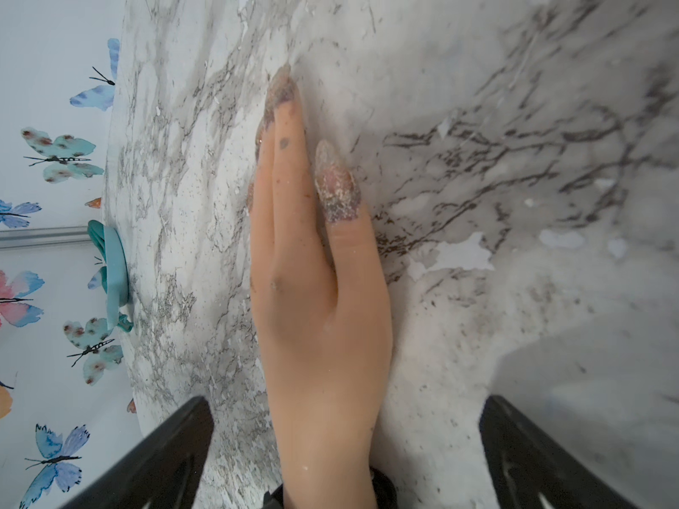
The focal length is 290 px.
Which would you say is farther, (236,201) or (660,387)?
(236,201)

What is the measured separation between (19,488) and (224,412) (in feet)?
2.123

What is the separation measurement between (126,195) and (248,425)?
0.391 m

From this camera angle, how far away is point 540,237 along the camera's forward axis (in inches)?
3.45

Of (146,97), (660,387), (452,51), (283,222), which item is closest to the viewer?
(660,387)

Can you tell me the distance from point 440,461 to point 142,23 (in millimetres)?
435

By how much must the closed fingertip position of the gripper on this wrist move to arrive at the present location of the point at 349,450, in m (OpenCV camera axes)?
(0.004, 0.024, 0.021)

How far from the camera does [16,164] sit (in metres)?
0.502

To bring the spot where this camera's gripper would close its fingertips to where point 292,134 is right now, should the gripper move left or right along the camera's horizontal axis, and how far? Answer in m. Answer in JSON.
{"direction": "left", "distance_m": 0.021}

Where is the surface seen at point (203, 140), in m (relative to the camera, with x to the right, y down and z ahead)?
(-0.112, -0.088, 0.234)

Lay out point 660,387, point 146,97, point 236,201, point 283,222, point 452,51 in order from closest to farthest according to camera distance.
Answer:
1. point 660,387
2. point 452,51
3. point 283,222
4. point 236,201
5. point 146,97

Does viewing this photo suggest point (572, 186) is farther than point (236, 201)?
No

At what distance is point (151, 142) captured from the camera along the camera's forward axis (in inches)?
12.80

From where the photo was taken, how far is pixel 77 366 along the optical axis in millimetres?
656

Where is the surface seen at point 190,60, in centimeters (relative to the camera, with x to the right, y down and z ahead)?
(-12.2, -14.8, 23.2)

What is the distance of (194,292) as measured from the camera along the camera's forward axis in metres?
0.296

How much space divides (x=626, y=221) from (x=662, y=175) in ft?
0.038

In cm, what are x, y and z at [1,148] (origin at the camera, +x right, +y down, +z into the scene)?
(-55.8, -16.4, 46.5)

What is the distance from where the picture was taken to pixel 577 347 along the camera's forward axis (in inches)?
3.36

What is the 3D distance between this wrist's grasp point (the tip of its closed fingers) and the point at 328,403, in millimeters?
18

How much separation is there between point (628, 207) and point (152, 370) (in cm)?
59.1

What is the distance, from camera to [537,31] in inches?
3.21

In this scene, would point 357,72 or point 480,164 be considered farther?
point 357,72

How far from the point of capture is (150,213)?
1.197 feet

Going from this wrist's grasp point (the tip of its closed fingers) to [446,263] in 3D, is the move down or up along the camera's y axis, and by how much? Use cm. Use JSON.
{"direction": "up", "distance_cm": 4.7}

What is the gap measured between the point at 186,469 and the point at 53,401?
823 mm

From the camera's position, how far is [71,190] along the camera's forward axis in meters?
0.598
